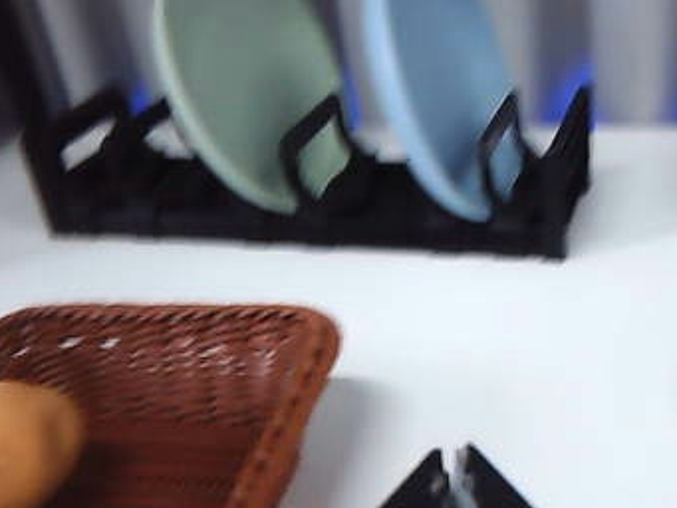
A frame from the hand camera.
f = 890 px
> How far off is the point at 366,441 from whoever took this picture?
Somewhere near 46.1 cm.
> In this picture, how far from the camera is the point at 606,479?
40.5 cm or so.
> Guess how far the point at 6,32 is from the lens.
Close to 93.5 cm.
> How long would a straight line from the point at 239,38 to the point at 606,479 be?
Just about 43.5 cm.
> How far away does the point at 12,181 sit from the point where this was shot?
The camera is 87.6 cm from the point at 12,181.
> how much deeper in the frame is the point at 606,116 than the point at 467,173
Depth difference is 18.2 cm.
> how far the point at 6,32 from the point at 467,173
Straight line: 53.8 cm.
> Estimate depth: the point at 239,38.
About 68.8 cm from the camera.
